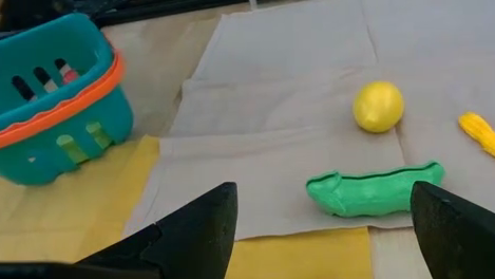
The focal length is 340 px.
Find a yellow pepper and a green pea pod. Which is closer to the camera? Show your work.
Yellow pepper: pixel (473, 123), depth ≈ 28.4 cm
Green pea pod: pixel (372, 193), depth ≈ 23.1 cm
Comparison: 23.1 < 28.4
Closer to the camera: green pea pod
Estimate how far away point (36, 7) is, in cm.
28.3
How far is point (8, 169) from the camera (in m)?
0.303
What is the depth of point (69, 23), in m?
0.422
